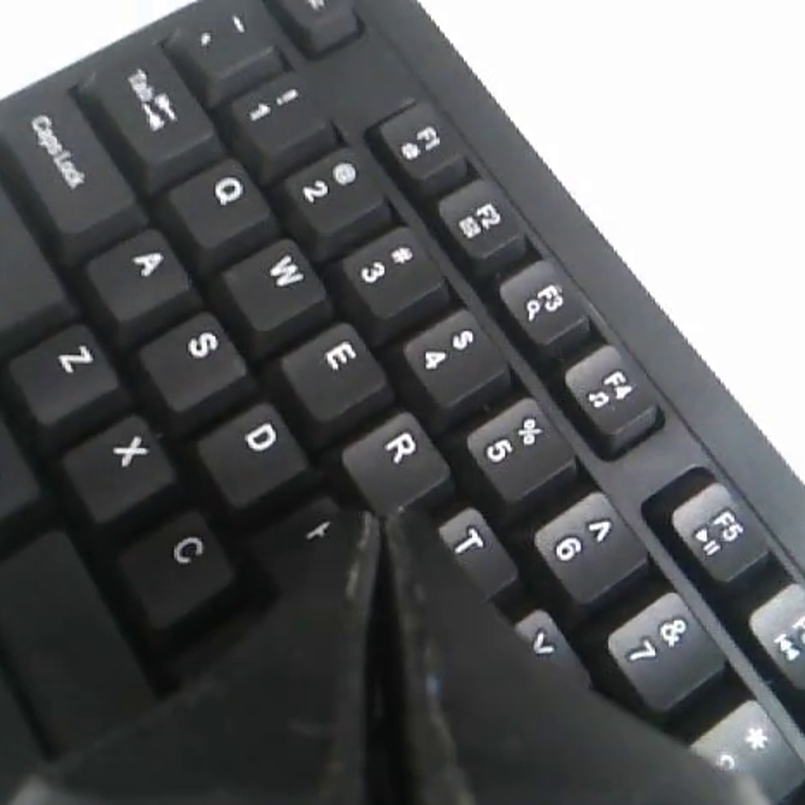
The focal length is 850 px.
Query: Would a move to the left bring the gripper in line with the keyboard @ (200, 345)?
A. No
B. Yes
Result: B
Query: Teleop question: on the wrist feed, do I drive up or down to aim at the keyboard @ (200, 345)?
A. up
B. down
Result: A
